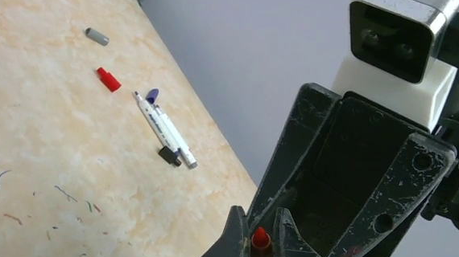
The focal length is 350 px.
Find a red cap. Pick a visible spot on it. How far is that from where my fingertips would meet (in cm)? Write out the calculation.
Where the fingertips would meet: pixel (264, 216), depth ≈ 14.9 cm
Red cap: pixel (108, 79), depth ≈ 45.7 cm
Ahead = object depth - fingertip depth = 45.7 - 14.9 = 30.8 cm
Right of the fingertips ≈ -20.6 cm
Down from the fingertips ≈ -14.1 cm
Distance = √(ahead² + right² + down²) = √(30.8² + (-20.6)² + (-14.1)²) = 39.6 cm
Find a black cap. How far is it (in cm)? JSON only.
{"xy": [167, 154], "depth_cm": 48.2}
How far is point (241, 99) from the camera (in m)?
0.729
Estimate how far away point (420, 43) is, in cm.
15.3
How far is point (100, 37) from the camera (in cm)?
49.4
